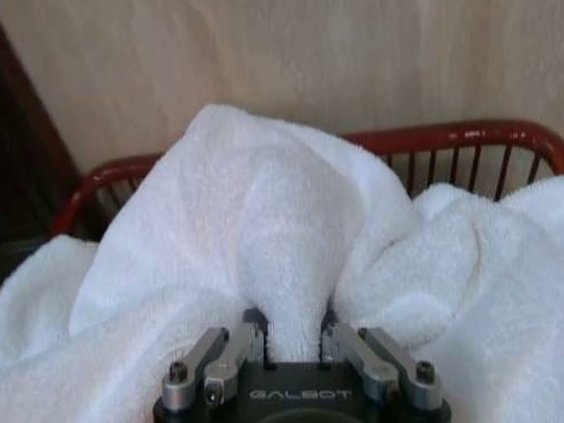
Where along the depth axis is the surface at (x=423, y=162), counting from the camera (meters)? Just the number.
0.302
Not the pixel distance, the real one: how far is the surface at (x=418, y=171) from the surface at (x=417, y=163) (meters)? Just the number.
0.006
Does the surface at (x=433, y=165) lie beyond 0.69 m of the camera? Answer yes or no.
no
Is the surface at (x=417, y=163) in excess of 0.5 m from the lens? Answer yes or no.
no
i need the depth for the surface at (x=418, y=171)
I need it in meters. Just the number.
0.307
